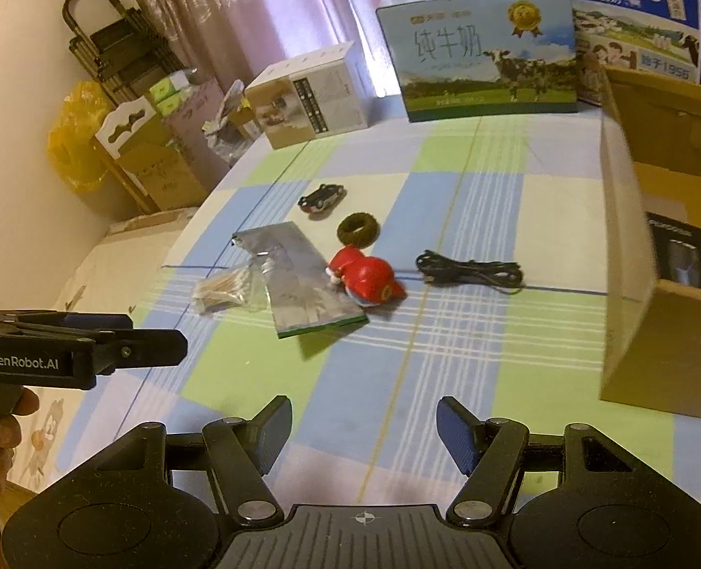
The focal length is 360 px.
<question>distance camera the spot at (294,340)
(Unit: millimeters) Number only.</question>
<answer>343</answer>
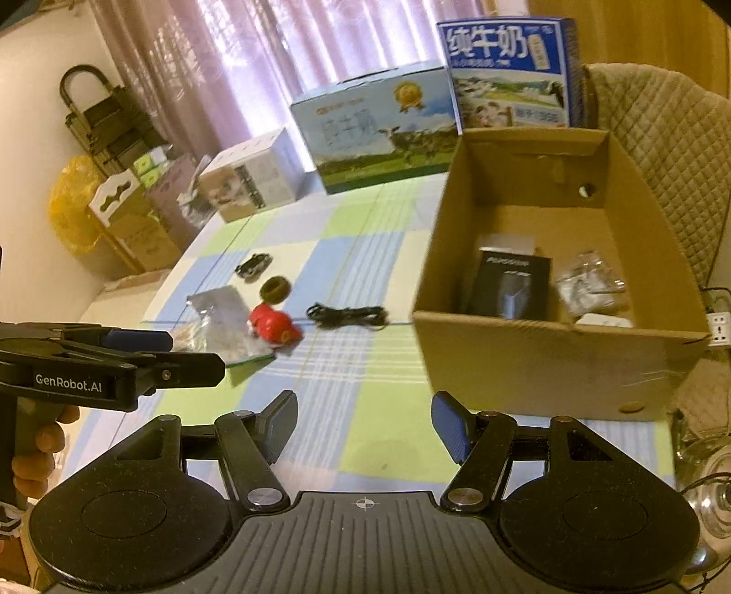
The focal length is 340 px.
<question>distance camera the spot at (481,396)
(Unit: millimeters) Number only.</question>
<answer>269</answer>
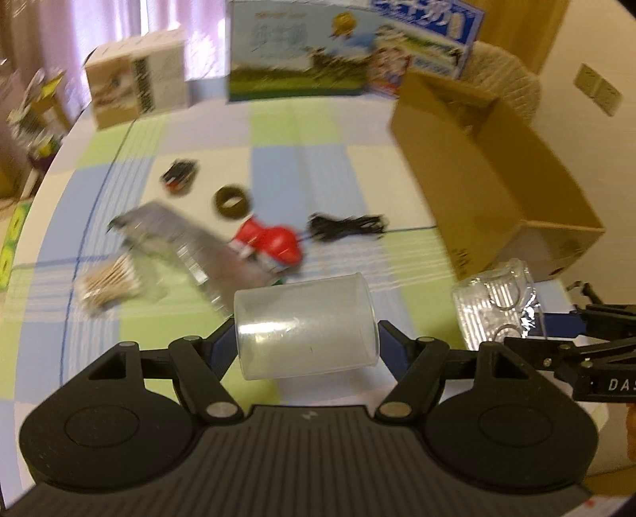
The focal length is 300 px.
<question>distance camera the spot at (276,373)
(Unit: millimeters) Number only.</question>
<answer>137</answer>
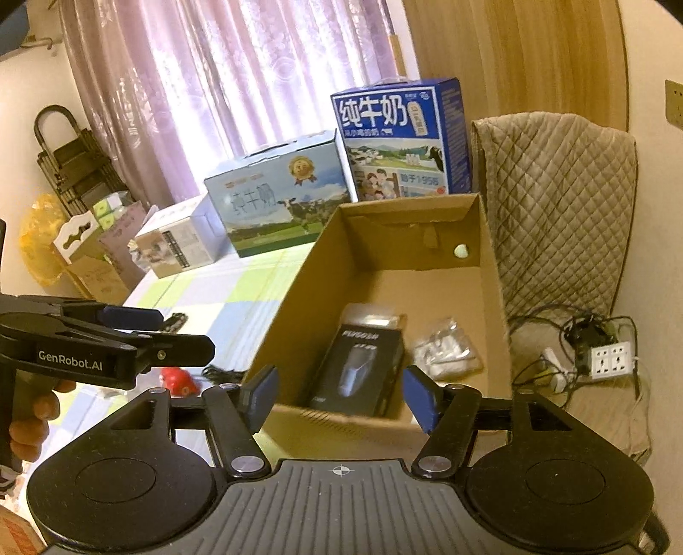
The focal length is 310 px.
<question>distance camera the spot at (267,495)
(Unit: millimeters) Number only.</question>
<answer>48</answer>
